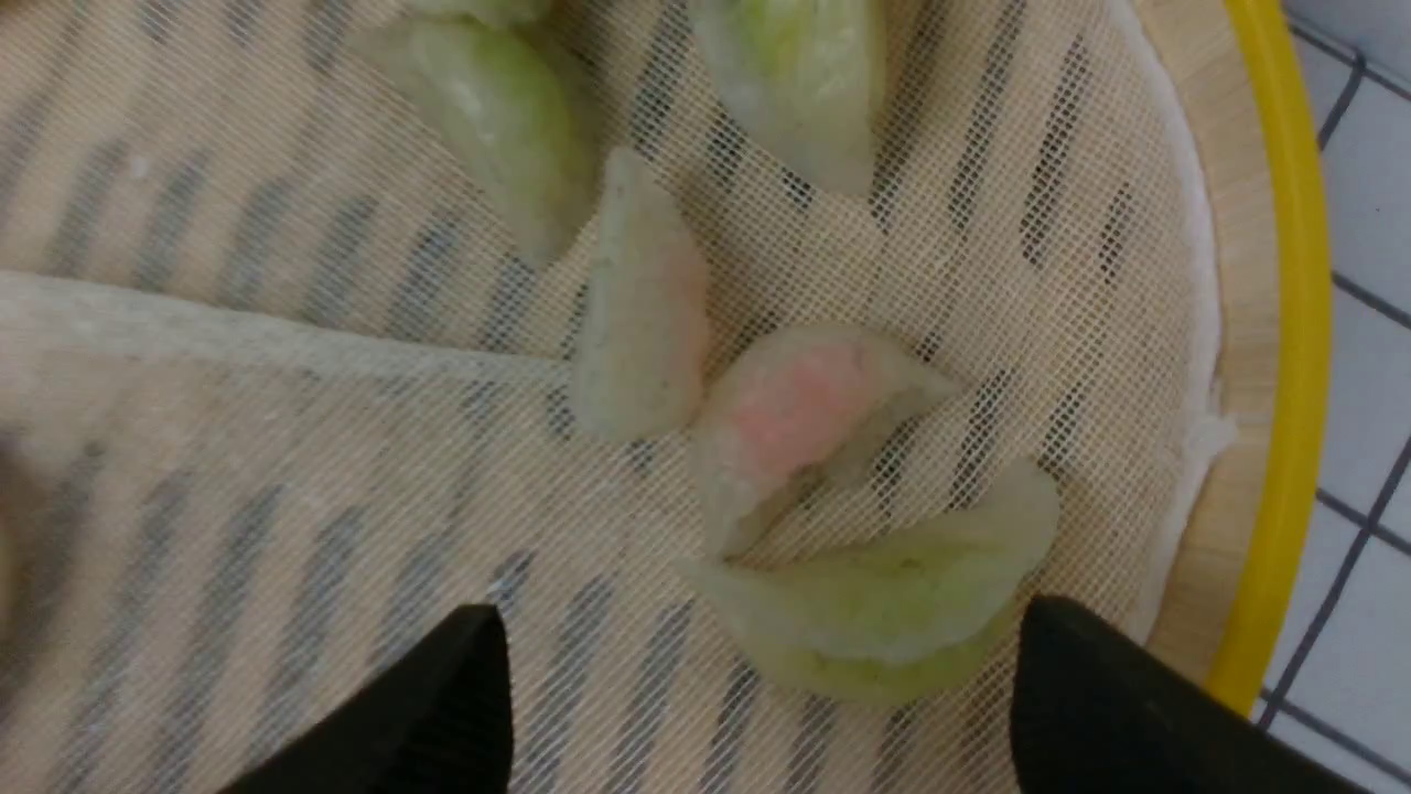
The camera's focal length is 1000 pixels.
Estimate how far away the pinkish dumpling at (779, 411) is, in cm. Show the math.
True span ≈ 2.5 cm
Endpoints: (735, 362), (839, 478)
Apparent span = √((839 − 735)² + (478 − 362)²) = 156 px
Depth = focal length × true span ÷ apparent span = 1000 × 2.5 ÷ 156 = 16.0 cm
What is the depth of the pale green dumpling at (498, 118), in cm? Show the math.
True span ≈ 2.4 cm
Endpoints: (454, 153), (571, 62)
Apparent span = √((571 − 454)² + (153 − 62)²) = 148 px
Depth = focal length × true span ÷ apparent span = 1000 × 2.4 ÷ 148 = 16.2 cm
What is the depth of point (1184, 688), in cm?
9.2
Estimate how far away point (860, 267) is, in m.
0.162
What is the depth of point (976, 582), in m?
0.151
